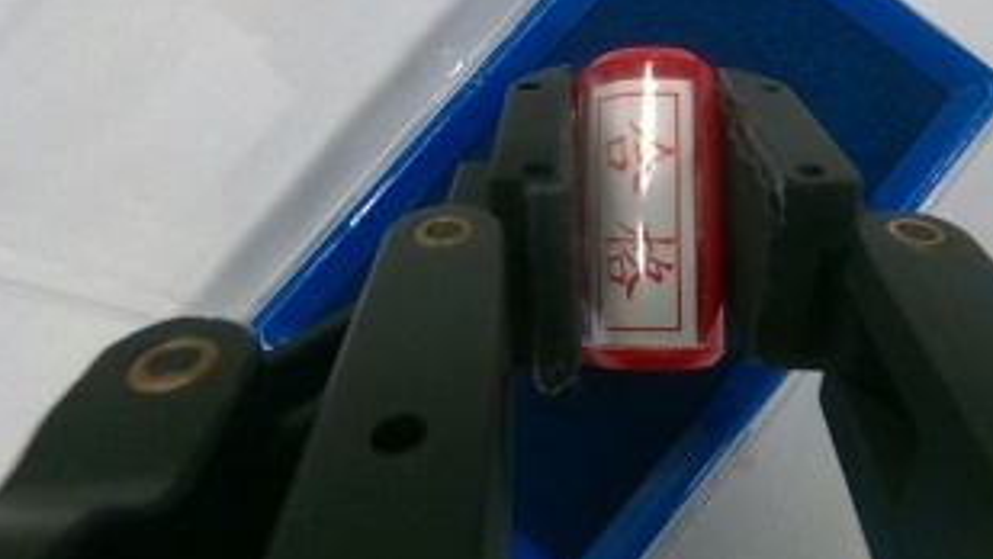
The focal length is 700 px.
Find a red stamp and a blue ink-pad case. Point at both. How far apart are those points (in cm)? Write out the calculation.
Red stamp: at (647, 210), depth ≈ 10.1 cm
Blue ink-pad case: at (814, 17), depth ≈ 13.8 cm
Gap in the image plane ≈ 5.2 cm
Depth gap = 13.8 - 10.1 = 3.7 cm
Distance = sqrt(gap in the image plane^2 + depth gap^2) = sqrt(5.2^2 + 3.7^2) = 6.4 cm
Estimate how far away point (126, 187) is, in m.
0.150
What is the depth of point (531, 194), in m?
0.082
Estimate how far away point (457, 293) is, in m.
0.070
